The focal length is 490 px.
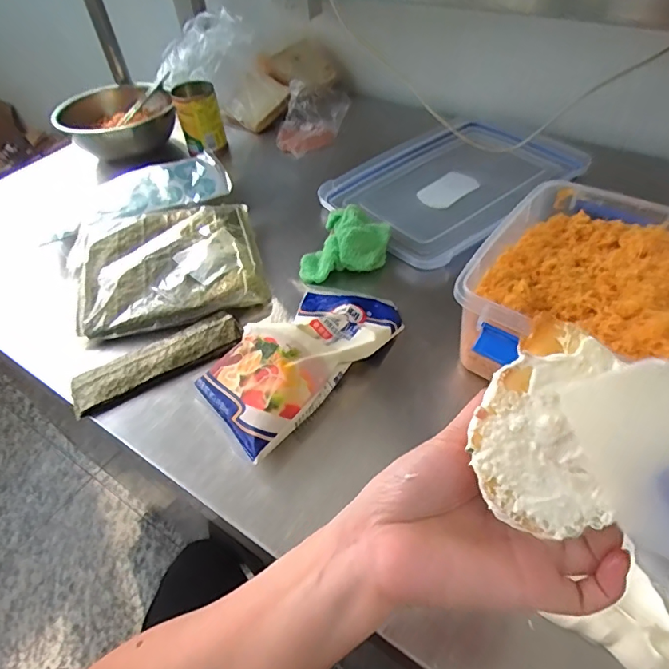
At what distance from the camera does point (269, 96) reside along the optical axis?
0.96 meters

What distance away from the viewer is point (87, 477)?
1408mm

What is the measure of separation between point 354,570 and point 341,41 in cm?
100.6

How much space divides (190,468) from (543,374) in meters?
0.37

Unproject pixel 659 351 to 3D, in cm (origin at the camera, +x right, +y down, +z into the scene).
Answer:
(26.4, 1.4, 39.7)

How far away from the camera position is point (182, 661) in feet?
0.86

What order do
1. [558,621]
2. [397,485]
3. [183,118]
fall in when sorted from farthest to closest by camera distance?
[183,118] → [558,621] → [397,485]

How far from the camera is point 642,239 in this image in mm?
492

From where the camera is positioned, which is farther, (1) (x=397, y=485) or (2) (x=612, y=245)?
(2) (x=612, y=245)

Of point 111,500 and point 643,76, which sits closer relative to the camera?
point 643,76

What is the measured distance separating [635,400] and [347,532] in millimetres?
142

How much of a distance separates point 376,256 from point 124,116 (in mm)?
647

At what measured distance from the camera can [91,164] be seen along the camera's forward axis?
112.9 centimetres

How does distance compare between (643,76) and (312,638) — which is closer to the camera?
(312,638)

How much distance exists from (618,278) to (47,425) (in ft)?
5.46

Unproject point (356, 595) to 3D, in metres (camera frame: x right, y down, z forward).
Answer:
(0.010, 0.120, 0.225)

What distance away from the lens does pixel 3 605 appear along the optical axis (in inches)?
50.03

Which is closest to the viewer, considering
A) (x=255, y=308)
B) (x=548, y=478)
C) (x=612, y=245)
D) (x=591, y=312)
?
(x=548, y=478)

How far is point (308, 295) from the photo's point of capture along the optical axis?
619 mm

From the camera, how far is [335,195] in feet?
2.48

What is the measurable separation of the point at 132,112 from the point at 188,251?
1.576ft

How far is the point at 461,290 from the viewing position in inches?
18.08

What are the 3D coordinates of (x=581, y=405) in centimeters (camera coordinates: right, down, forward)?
(10.2, 2.9, 20.1)
